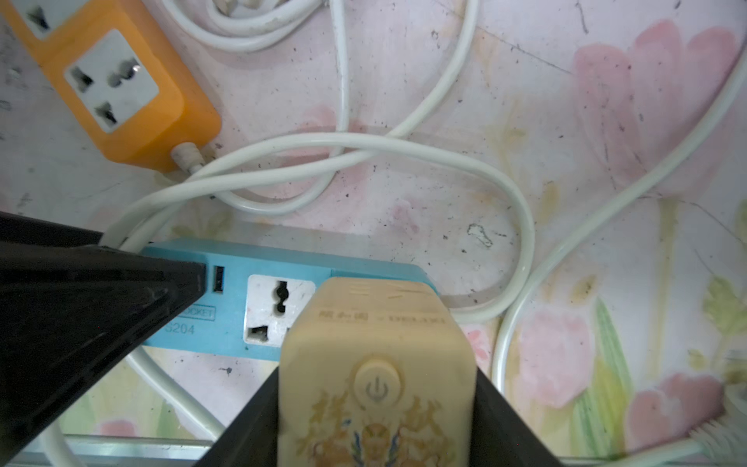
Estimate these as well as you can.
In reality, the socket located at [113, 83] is 3 cm wide.
